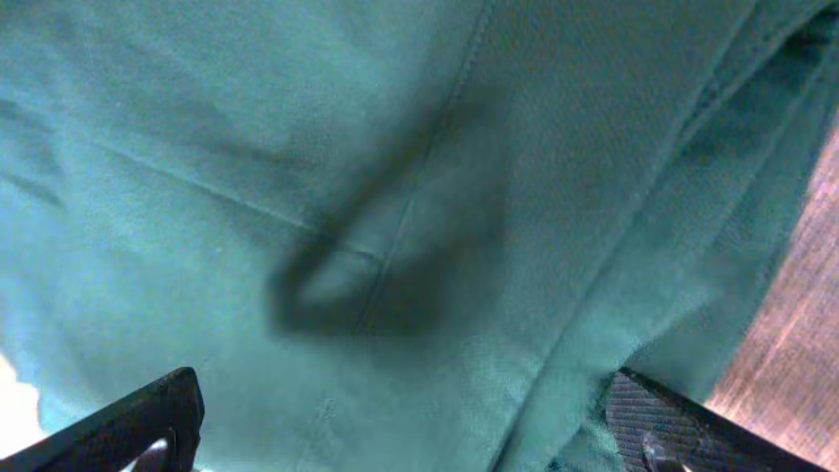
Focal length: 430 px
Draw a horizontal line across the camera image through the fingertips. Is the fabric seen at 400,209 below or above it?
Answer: Above.
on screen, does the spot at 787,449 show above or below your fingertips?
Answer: Below.
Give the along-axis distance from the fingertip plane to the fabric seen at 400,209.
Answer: Approximately 2.1 cm.
